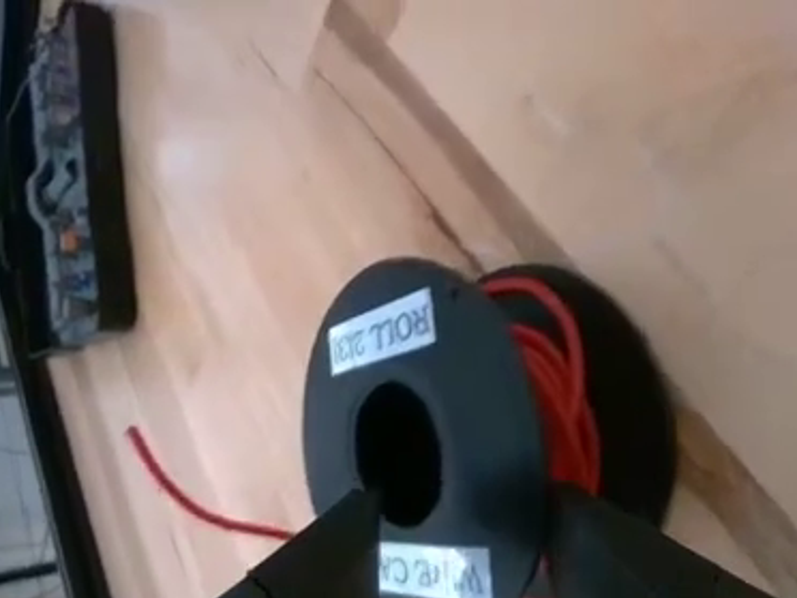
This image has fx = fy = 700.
Tell the distance of the fingers tips to the small round black reel located at (425, 455). (Unit: centimetres) Round it. Say it as you would aloud.
two centimetres
